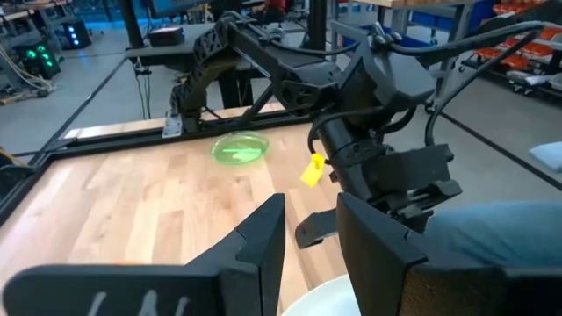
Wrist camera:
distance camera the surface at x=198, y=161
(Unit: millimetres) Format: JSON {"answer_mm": 706}
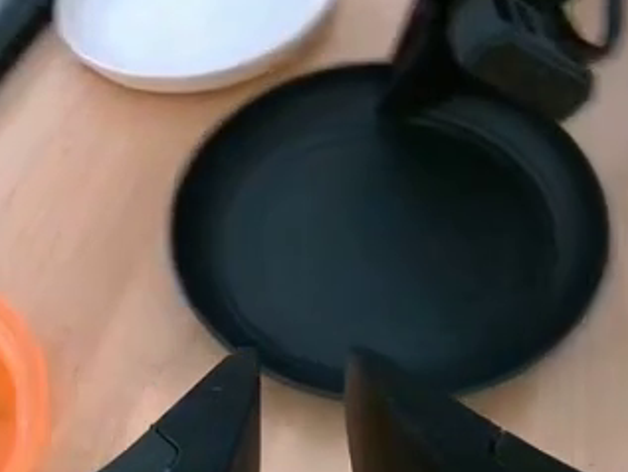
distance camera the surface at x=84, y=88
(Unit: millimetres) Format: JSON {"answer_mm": 398}
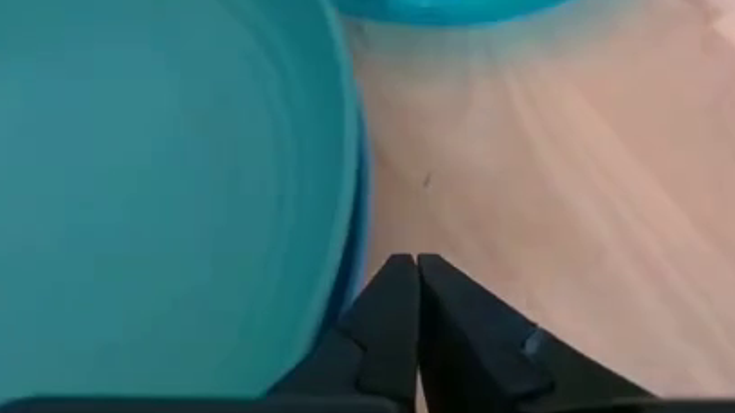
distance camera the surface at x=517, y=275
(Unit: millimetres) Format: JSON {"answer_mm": 149}
